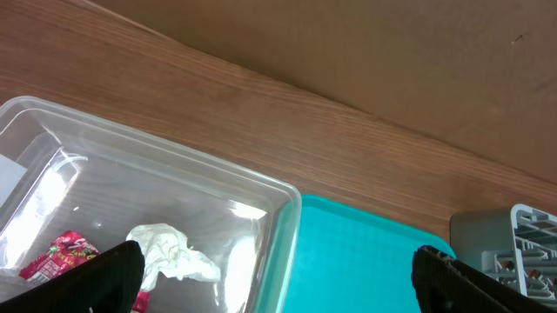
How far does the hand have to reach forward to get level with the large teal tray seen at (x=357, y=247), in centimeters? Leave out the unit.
25.3
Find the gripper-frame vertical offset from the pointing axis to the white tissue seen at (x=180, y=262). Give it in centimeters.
17.5 down
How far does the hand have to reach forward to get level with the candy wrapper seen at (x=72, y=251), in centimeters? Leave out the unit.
15.7
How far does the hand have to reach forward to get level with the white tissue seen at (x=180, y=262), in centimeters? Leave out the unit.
16.3
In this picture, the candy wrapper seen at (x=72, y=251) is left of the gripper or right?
left
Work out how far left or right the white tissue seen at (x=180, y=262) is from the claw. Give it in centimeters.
11.2 to the left
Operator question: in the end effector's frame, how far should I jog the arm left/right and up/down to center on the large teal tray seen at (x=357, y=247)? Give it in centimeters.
11.8 to the right, 23.8 down
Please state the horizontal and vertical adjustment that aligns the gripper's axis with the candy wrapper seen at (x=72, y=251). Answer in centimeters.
22.5 to the left, 15.4 down
